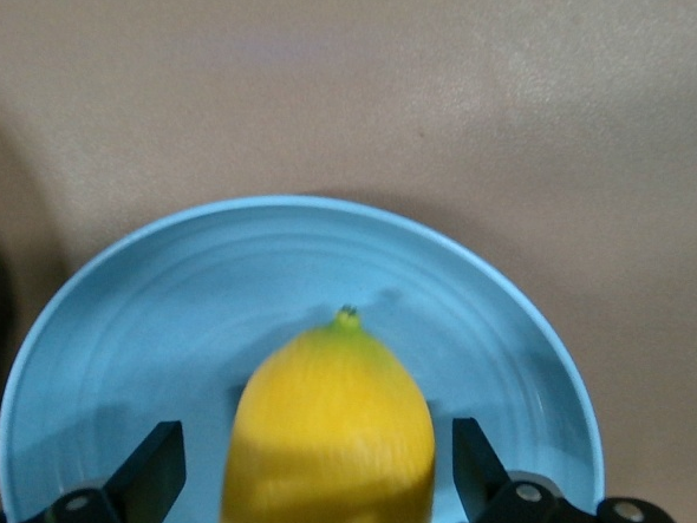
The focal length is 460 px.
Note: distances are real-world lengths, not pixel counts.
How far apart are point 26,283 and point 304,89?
0.128 m

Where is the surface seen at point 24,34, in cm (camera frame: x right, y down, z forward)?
(-11.1, -7.7, 15.4)

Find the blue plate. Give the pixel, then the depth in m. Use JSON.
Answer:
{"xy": [148, 329], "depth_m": 0.165}

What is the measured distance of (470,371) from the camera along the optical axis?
158 millimetres

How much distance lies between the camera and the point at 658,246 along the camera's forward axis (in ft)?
0.503

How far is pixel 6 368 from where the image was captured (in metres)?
0.180

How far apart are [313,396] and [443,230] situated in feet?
0.236

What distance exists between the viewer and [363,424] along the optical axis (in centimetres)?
12.0

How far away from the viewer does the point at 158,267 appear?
154 mm

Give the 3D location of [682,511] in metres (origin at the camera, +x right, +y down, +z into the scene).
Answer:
(0.126, 0.095, 0.172)

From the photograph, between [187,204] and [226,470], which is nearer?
[226,470]

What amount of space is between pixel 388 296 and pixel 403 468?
55 millimetres

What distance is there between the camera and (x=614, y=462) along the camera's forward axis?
6.69 inches

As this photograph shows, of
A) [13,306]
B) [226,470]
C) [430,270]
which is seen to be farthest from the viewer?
[13,306]

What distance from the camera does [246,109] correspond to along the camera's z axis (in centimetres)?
15.4

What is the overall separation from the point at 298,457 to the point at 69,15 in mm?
159

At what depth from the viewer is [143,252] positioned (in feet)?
0.478

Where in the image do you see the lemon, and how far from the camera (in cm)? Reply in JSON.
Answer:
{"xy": [330, 436], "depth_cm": 11.7}

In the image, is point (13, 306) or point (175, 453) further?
point (13, 306)
